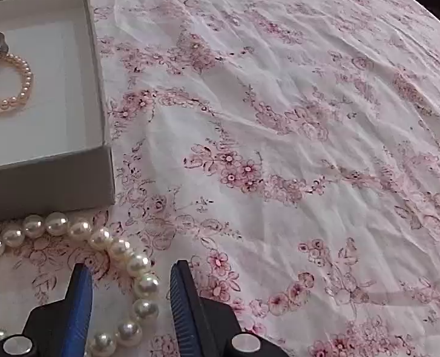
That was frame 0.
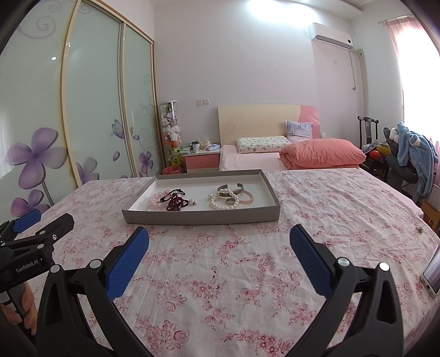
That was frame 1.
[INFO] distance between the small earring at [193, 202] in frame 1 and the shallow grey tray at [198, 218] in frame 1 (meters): 0.08
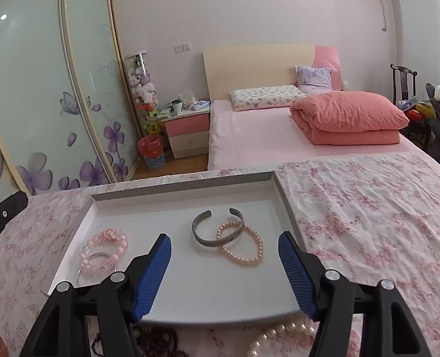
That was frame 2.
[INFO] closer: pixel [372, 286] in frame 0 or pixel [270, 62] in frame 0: pixel [372, 286] in frame 0
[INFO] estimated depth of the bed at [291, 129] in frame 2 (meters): 1.22
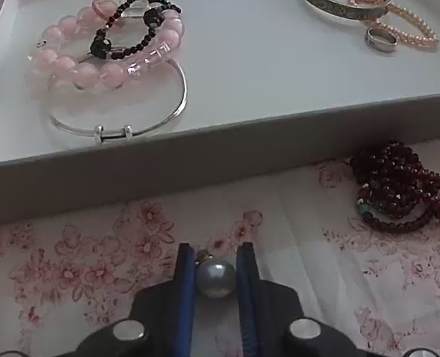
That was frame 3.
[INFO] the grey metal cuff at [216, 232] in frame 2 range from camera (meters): 0.25
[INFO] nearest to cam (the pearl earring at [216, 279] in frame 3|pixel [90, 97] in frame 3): pearl earring at [216, 279] in frame 3
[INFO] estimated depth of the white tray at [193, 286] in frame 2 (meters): 0.19
